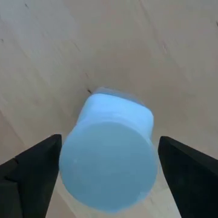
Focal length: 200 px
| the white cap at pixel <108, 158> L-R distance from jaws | left by 4 mm |
